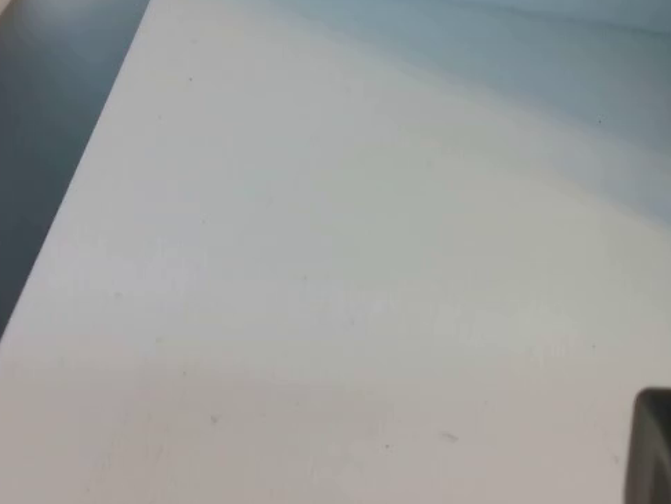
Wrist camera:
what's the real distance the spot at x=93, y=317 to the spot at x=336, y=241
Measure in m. 0.11 m.
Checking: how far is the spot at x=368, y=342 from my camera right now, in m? 0.32 m.
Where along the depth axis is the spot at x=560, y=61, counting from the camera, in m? 0.53 m.
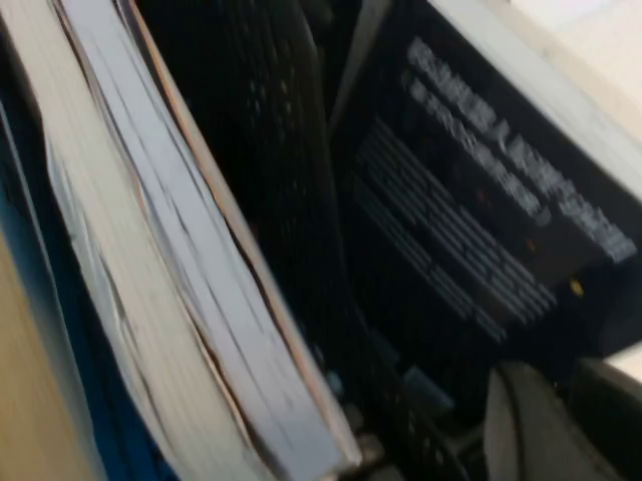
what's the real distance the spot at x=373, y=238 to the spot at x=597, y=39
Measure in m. 0.38 m.
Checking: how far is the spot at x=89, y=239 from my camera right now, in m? 0.16 m.
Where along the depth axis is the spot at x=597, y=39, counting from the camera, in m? 0.56 m.
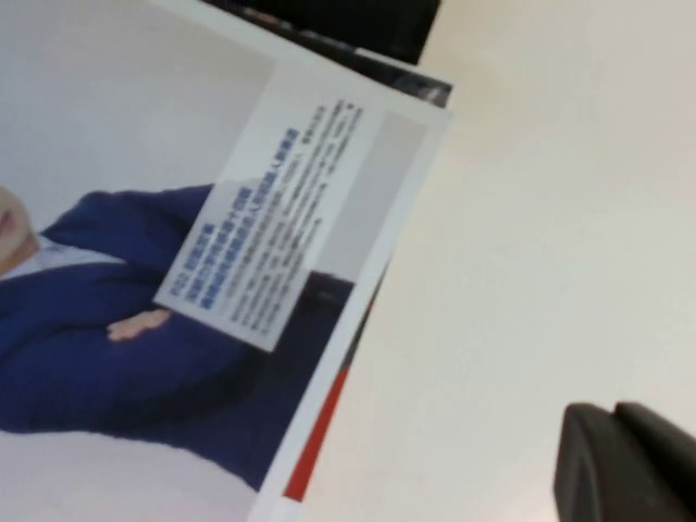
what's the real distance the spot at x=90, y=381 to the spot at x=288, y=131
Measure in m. 0.13 m.
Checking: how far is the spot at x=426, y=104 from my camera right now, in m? 0.28 m.
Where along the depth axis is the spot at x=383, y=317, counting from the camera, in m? 0.31 m.
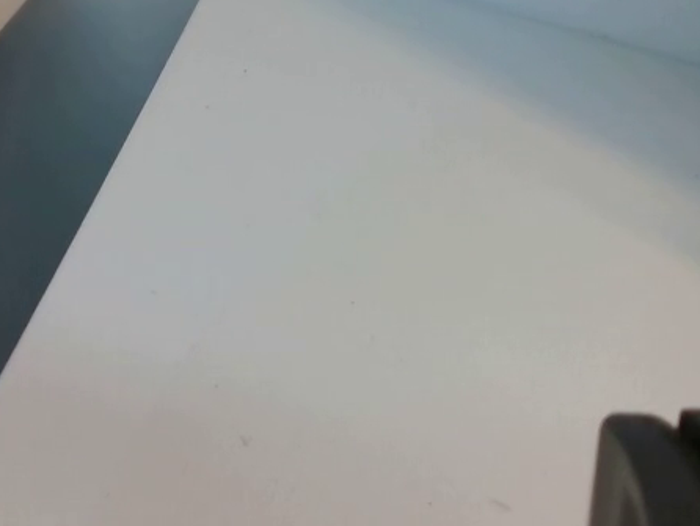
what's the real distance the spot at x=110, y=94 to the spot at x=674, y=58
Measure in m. 0.38 m.
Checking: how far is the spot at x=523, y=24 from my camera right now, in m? 0.58 m.
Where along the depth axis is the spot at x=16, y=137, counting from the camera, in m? 0.69 m.
